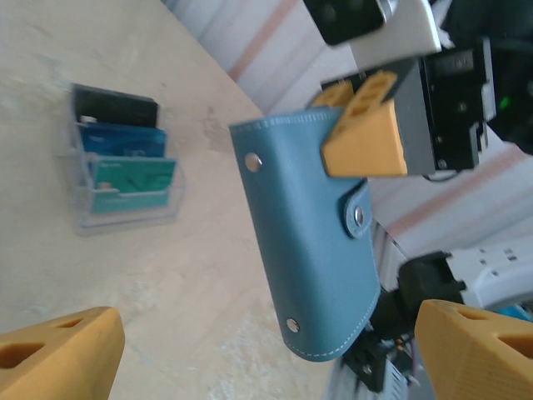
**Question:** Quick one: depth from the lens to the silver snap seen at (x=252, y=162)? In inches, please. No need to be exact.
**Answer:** Its depth is about 5 inches.

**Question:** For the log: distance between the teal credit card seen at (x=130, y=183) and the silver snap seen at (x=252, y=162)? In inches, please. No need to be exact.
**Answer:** Best guess: 9 inches.

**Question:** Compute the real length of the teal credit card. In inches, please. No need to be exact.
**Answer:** I'd put the teal credit card at 3 inches.

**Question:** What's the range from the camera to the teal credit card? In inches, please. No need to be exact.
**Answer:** 13 inches or so.

